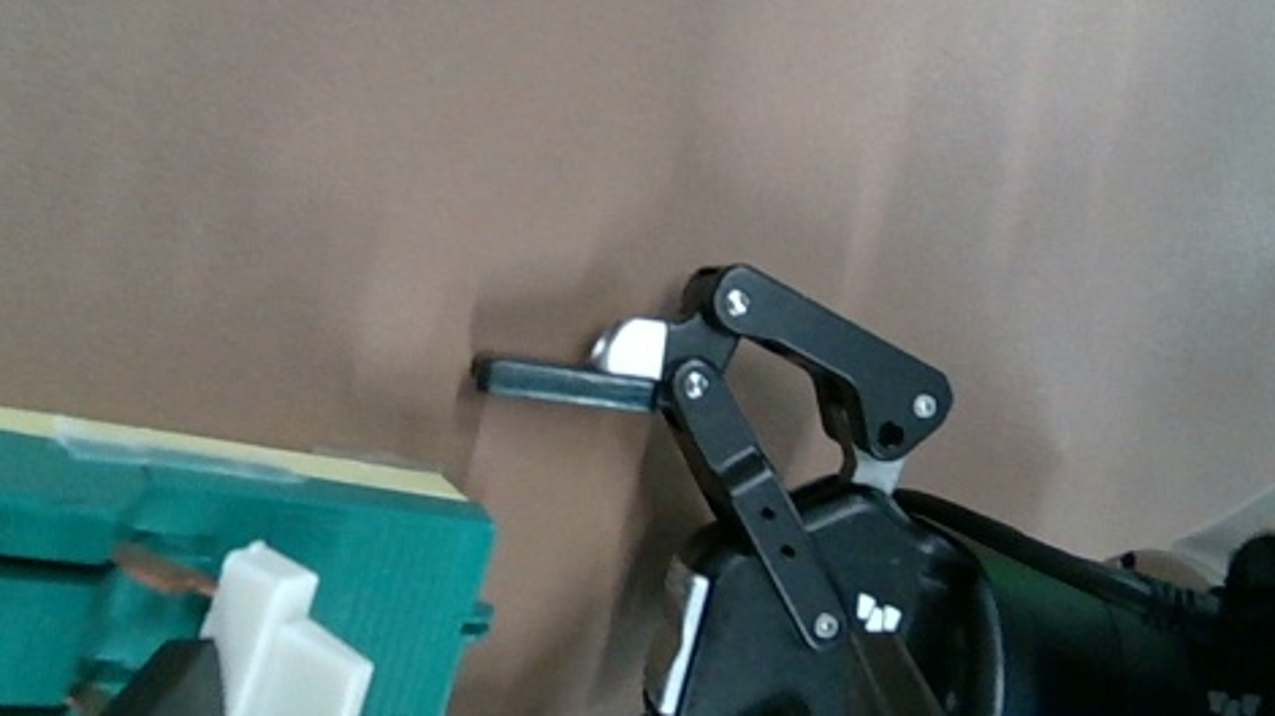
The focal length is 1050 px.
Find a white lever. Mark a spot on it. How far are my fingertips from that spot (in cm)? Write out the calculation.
Where the fingertips would meet: at (536, 652), depth ~ 16.4 cm
White lever: at (288, 687), depth ~ 14.8 cm
Forward = object depth - fingertip depth = 14.8 - 16.4 = -1.6 cm
Right of the fingertips ~ -3.4 cm
Down from the fingertips ~ 0.0 cm
Distance = sqrt(forward**2 + right**2 + down**2) = sqrt((-1.6)**2 + (-3.4)**2 + 0.0**2) = 3.8 cm
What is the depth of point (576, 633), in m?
0.257
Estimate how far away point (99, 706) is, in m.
0.163
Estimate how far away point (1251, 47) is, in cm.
37.2
